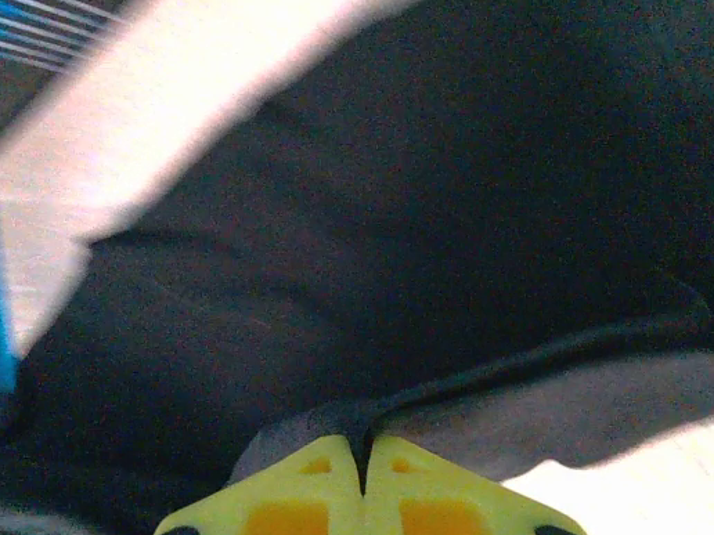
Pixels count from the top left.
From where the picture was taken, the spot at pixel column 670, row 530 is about 23.2 centimetres away.
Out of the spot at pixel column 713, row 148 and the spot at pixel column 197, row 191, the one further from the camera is the spot at pixel column 197, row 191.
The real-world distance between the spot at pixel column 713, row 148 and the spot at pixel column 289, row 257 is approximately 23.9 centimetres.
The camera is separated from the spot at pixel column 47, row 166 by 58.7 centimetres.
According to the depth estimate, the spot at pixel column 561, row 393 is 22.2 centimetres from the camera.
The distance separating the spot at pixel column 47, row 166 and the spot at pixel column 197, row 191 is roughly 27.8 centimetres.
